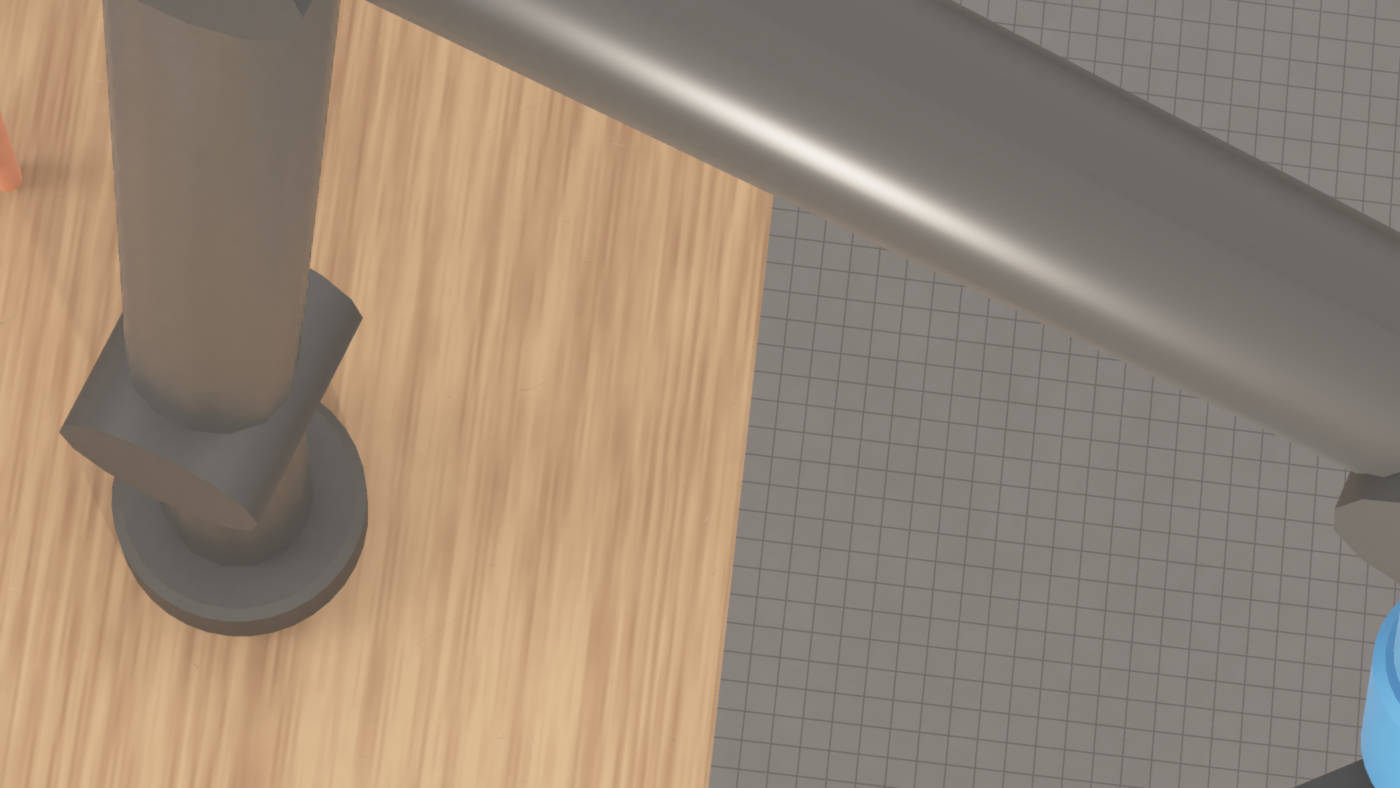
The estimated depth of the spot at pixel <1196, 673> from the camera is 7.2 ft.
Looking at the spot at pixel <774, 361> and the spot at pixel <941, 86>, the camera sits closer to the spot at pixel <941, 86>.
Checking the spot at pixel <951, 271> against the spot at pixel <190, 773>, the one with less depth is the spot at pixel <951, 271>.
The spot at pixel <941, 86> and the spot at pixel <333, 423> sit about 2.1 ft from each other.
